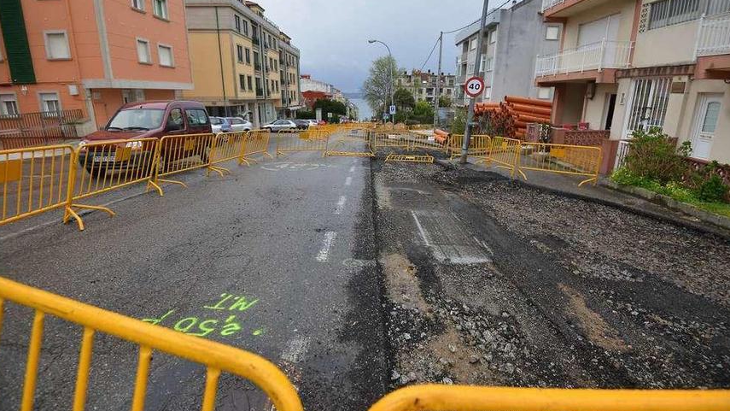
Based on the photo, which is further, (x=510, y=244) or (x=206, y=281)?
(x=510, y=244)

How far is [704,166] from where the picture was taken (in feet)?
28.4

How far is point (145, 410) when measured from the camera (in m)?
2.42

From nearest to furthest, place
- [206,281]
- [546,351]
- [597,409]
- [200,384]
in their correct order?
[597,409], [200,384], [546,351], [206,281]

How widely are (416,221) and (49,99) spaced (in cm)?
2348

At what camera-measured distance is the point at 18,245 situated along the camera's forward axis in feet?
16.8

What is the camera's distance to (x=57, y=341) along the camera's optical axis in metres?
3.06

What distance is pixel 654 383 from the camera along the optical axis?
2889 mm

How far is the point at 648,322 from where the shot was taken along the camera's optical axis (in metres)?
3.74

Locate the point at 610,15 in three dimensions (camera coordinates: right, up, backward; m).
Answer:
(9.38, 7.25, -14.61)

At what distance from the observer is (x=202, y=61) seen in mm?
39239

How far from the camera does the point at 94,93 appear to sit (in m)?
20.8

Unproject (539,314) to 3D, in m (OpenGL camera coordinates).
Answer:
(1.71, -1.07, -3.76)

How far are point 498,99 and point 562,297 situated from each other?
3392 centimetres

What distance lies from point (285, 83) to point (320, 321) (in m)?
64.5

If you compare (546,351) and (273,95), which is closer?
(546,351)

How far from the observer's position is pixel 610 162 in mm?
11862

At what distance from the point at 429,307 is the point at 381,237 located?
6.73ft

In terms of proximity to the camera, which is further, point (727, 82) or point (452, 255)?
point (727, 82)

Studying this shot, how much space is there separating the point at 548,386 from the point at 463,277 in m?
1.73

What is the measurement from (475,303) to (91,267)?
4.38m

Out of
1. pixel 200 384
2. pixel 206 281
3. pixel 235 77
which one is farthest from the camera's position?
pixel 235 77

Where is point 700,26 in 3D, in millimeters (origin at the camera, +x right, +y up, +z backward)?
(8568, 4556, -9744)
